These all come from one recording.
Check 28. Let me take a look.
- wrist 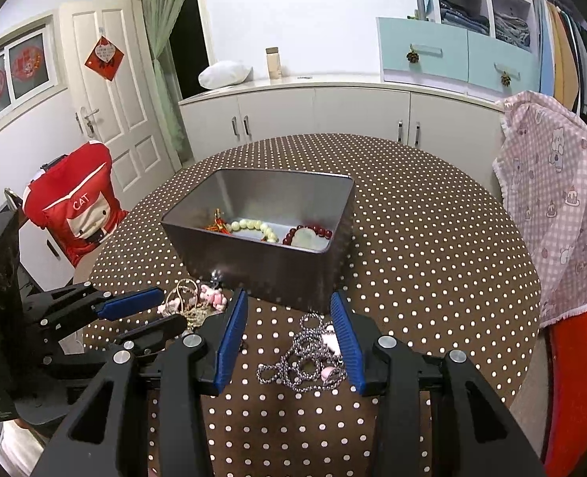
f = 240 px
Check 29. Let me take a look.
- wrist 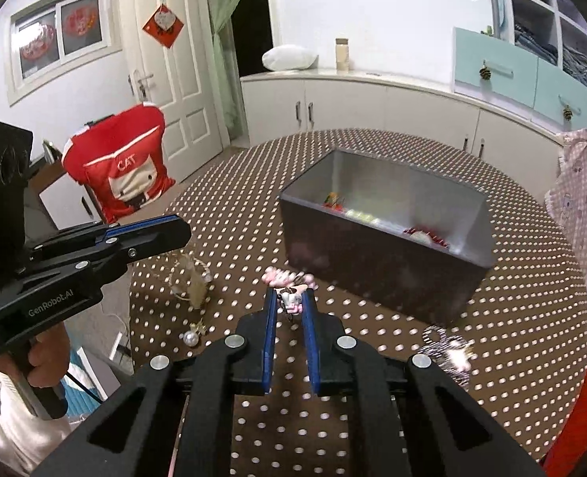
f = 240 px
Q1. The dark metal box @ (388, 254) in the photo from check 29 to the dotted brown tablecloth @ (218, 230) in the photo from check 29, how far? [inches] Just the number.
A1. 6.6

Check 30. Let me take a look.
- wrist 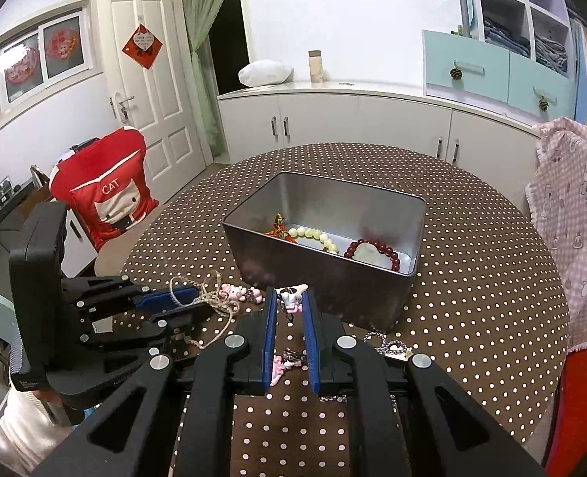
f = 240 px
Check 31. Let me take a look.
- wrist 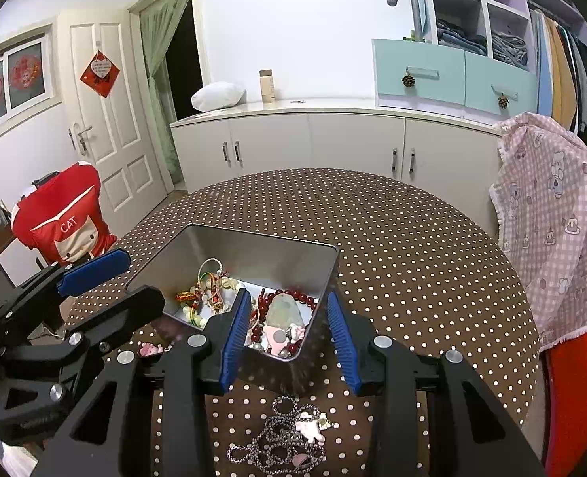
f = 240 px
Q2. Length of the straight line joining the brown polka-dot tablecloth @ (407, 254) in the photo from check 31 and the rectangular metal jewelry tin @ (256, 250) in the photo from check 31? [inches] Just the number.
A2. 6.5

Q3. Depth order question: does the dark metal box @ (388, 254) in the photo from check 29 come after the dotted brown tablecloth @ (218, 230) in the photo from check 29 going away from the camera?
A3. No

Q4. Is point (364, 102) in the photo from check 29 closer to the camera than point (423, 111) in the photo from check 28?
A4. No

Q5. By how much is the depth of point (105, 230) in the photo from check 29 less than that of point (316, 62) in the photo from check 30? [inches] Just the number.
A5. 37.3

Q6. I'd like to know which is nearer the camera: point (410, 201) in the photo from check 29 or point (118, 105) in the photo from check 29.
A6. point (410, 201) in the photo from check 29

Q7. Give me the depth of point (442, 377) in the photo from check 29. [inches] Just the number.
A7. 2.2

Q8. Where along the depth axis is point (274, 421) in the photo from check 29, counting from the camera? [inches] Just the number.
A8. 4.4

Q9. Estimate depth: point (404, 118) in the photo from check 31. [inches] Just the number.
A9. 28.6

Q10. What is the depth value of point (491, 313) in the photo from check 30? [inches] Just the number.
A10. 6.1

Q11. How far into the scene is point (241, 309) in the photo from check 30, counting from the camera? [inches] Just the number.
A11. 7.7

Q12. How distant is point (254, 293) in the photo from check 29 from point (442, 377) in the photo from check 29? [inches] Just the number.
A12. 5.8

